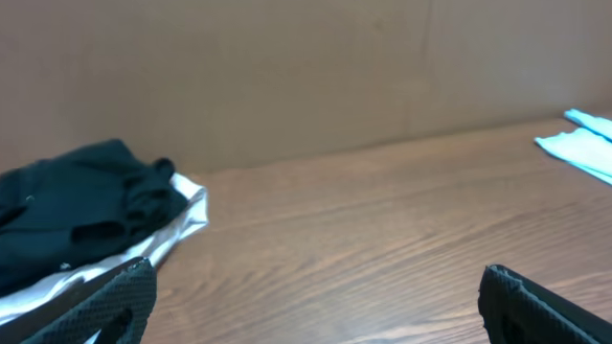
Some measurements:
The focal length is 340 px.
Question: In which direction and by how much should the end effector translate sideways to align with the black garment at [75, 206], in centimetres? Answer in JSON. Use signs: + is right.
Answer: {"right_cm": -25.7}

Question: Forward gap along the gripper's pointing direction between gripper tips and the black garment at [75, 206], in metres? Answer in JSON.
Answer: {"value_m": 0.223}

